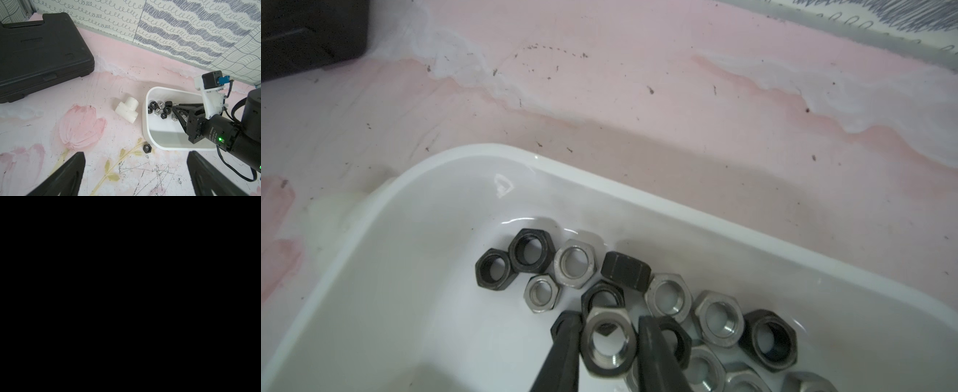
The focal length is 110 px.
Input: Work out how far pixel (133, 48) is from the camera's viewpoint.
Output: 47.0 centimetres.
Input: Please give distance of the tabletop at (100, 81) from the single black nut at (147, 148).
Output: 23.7 centimetres.
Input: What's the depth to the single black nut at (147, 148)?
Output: 30.9 centimetres.
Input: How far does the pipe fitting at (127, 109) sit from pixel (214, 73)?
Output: 22.0 centimetres.
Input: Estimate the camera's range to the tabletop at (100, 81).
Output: 35.8 centimetres.
